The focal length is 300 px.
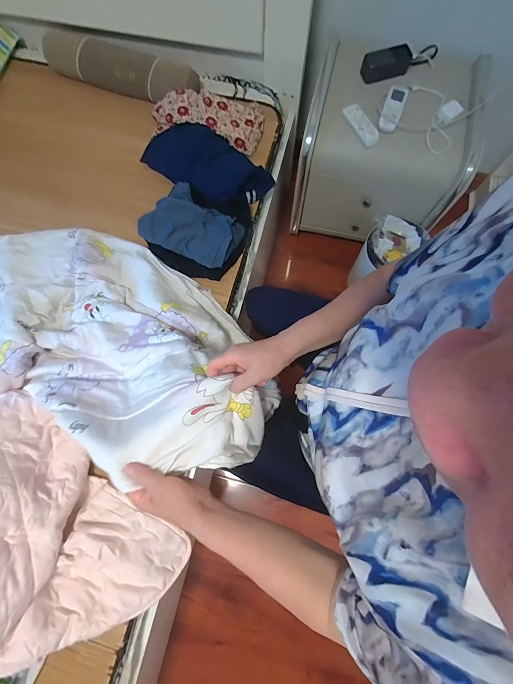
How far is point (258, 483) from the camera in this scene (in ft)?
1.951

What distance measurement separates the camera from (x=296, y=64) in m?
0.927

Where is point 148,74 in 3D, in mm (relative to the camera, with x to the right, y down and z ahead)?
(-322, -797, 905)

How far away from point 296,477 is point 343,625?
0.818 feet

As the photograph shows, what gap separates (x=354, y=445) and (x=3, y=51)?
1583 millimetres

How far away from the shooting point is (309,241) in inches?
50.33

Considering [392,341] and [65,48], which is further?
[65,48]

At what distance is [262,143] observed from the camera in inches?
36.18

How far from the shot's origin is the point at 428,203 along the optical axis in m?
1.003

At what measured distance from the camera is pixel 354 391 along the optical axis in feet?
1.124

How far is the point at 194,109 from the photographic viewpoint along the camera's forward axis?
2.882 feet

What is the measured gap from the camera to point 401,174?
36.62 inches

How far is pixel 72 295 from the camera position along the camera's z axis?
79.1 centimetres

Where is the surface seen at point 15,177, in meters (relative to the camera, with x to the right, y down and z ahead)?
(-0.723, -0.494, 0.911)

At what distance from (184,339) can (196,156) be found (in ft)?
1.939

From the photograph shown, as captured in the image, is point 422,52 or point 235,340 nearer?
point 235,340

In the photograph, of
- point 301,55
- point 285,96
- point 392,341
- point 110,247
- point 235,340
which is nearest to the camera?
point 392,341

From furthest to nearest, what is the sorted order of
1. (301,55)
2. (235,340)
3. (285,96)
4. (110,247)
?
(285,96) → (301,55) → (110,247) → (235,340)

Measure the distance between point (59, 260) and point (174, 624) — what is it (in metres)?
1.164

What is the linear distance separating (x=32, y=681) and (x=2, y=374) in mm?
602

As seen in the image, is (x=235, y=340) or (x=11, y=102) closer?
(x=235, y=340)

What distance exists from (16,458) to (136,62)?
1.172m

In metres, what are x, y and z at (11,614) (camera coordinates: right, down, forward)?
(-0.416, 0.463, 0.515)
